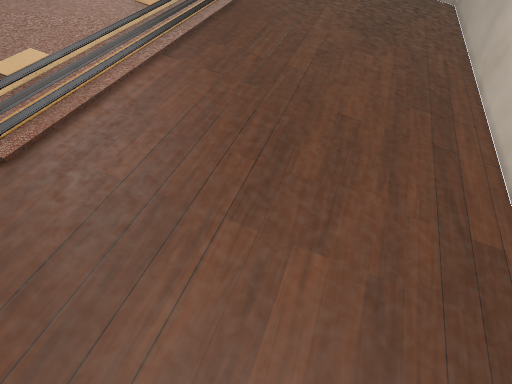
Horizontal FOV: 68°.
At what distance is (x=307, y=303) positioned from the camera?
3.462 ft

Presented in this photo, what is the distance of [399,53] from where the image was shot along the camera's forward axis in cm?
261.6

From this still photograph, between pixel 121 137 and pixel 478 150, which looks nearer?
pixel 121 137

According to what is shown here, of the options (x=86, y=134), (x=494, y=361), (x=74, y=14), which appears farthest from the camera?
(x=74, y=14)

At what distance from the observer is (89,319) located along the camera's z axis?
2.987ft

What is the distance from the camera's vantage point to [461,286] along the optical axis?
120.5 centimetres

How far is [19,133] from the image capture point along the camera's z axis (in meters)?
1.293

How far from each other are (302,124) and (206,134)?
45.9 centimetres

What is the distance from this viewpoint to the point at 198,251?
3.648 feet

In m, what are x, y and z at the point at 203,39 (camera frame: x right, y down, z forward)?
(-0.302, -0.877, 2.178)

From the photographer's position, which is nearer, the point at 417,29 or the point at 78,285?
the point at 78,285

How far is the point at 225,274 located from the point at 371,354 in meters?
0.438

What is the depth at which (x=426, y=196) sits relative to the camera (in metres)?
1.509

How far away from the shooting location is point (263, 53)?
219.5 cm

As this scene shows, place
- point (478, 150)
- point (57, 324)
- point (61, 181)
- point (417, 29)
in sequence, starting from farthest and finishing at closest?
1. point (417, 29)
2. point (478, 150)
3. point (61, 181)
4. point (57, 324)

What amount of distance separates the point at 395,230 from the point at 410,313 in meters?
0.325

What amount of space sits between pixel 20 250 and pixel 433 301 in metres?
1.182

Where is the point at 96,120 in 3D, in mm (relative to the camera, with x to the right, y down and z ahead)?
(-615, -276, 1462)

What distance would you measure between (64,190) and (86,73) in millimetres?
672

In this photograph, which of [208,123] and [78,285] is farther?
[208,123]

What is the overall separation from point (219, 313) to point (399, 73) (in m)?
1.996

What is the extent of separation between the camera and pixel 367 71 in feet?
7.513

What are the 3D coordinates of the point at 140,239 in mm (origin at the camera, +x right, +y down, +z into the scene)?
(-337, 138, 1104)
